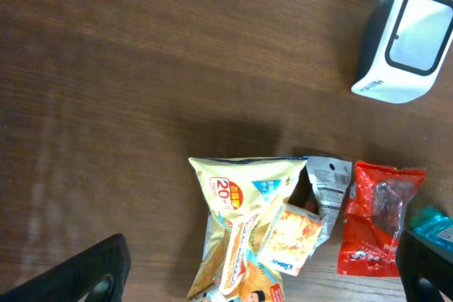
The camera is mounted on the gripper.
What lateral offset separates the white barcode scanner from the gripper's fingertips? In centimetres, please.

17.0 cm to the right

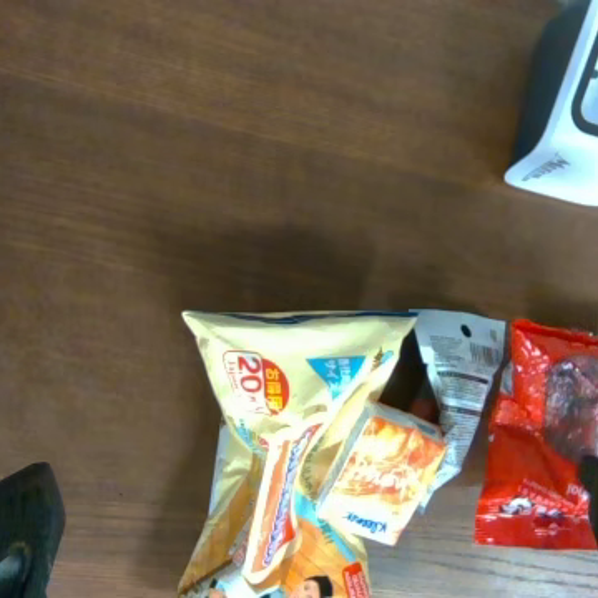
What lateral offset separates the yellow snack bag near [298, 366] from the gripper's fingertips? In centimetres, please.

1.6 cm to the left

